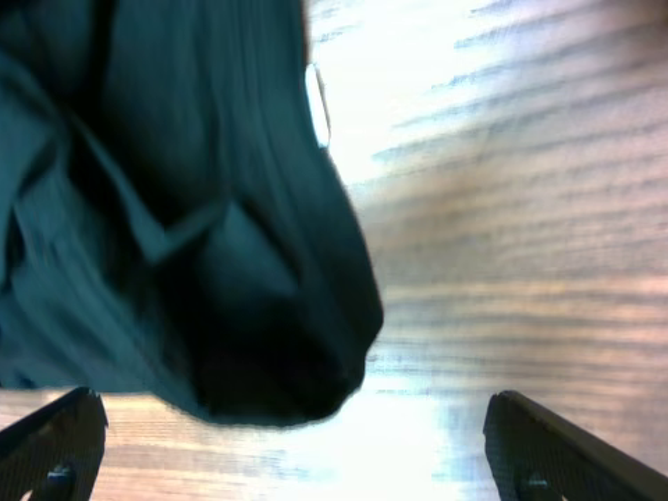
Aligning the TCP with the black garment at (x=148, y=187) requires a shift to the left.
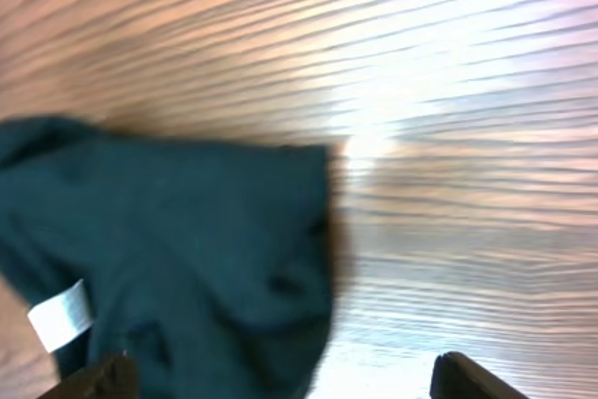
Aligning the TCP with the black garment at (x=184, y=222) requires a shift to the left.
